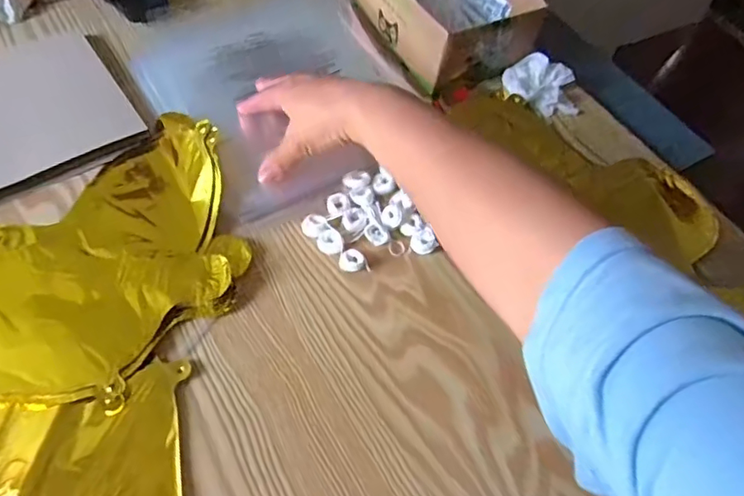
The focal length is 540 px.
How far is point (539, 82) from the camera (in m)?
0.534
